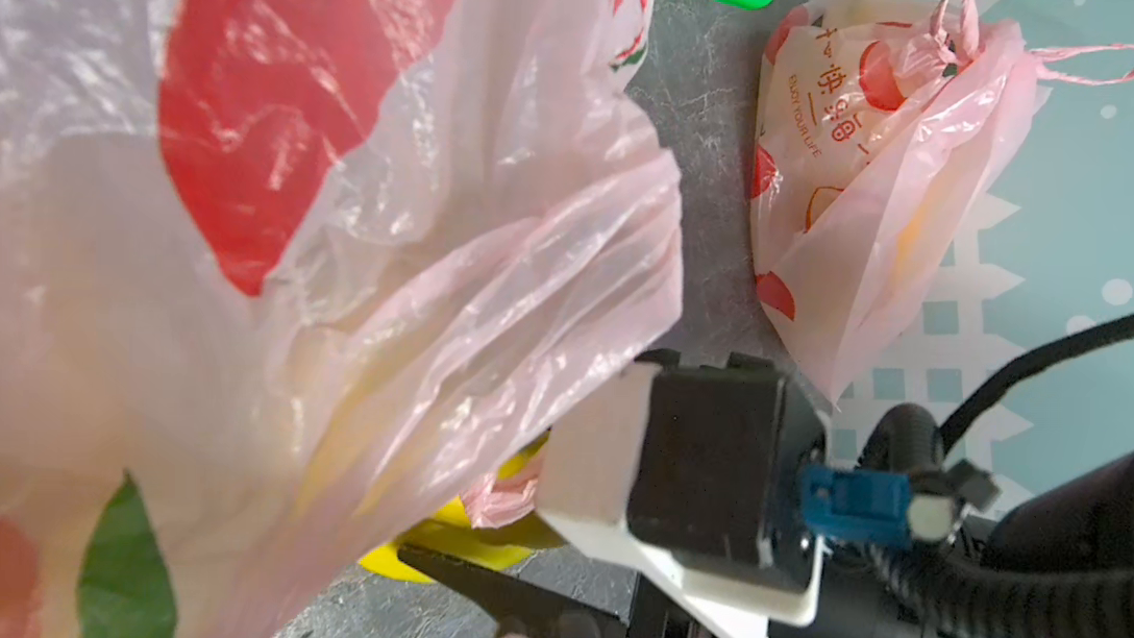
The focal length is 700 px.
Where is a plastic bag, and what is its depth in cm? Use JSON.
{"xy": [901, 95], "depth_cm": 48.2}
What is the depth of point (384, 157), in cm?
9.6
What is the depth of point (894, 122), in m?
0.482
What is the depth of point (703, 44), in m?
0.523
